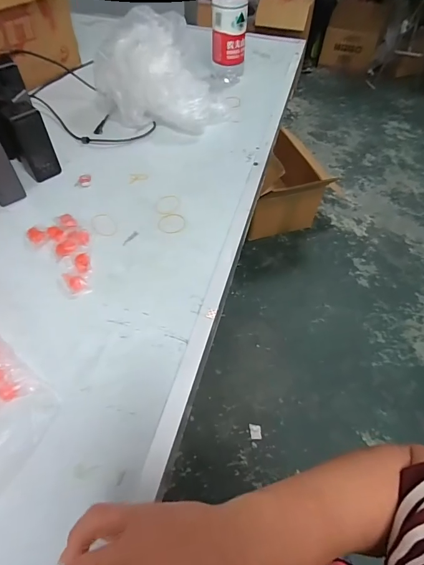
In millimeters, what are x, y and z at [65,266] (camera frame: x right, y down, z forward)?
(-232, -25, 555)

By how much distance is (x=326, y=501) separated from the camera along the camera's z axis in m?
0.23

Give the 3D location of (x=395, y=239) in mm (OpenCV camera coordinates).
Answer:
(810, -188, 1537)

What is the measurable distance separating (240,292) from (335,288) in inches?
13.96

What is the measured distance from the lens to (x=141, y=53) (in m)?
0.71

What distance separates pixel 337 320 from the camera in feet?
4.07

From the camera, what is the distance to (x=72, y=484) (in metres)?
0.38

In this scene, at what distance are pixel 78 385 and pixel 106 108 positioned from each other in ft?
2.13

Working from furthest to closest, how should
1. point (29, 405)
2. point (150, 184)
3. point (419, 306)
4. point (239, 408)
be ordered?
point (419, 306), point (239, 408), point (150, 184), point (29, 405)

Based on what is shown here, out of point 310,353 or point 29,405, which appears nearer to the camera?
point 29,405

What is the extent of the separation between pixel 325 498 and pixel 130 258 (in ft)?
1.43

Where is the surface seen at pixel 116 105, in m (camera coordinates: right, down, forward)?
(-0.213, -0.396, 0.782)

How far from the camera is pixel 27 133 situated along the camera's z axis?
0.60 metres

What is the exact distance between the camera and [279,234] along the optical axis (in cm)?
152.4

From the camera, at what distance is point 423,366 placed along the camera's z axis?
3.723 feet

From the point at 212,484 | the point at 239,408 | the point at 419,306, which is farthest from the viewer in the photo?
the point at 419,306

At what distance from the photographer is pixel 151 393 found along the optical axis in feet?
1.44

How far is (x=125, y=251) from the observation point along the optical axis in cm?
57.7

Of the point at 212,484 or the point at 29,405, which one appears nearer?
the point at 29,405

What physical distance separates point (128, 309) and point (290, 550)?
0.37m

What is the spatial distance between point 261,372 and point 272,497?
911 millimetres

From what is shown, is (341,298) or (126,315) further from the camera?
(341,298)

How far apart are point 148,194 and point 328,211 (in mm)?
1143
